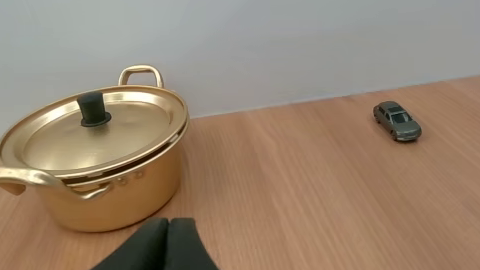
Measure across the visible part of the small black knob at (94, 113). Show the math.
True size ≈ 3.0 cm
Edges: (91, 92), (97, 125)
Size in the image = √((97 − 91)² + (125 − 92)²) = 34 px
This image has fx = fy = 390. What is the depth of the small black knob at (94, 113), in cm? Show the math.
Depth = focal length × true size / size in the image = 390 × 3.0 / 34 = 34.4 cm
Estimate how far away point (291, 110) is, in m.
0.487
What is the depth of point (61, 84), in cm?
46.8
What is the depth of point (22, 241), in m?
0.341
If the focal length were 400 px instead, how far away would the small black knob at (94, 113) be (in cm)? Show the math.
Depth = focal length × true size / size in the image = 400 × 3.0 / 34 = 35.3 cm
